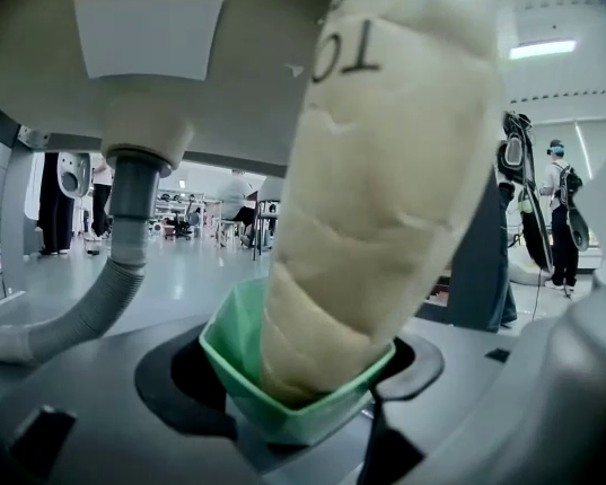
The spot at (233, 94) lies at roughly 3 in from the camera.
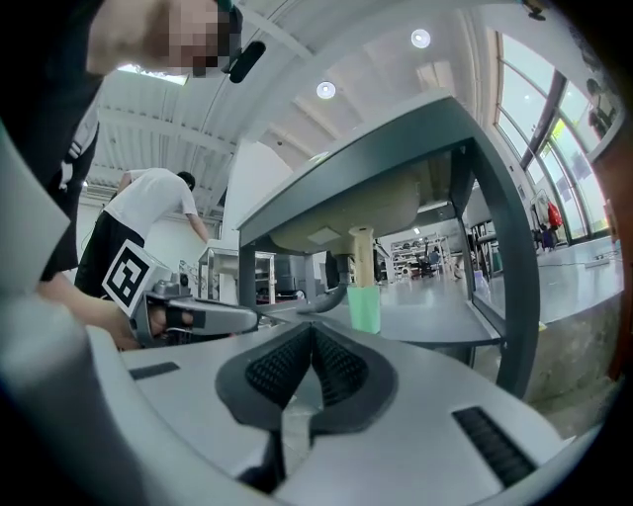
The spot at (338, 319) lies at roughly 16 in from the camera.
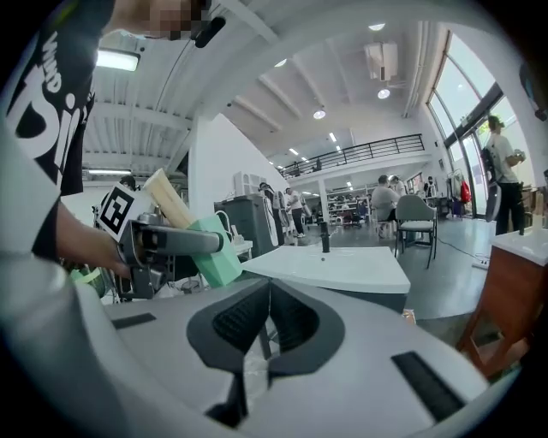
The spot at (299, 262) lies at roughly 24 in from the camera.
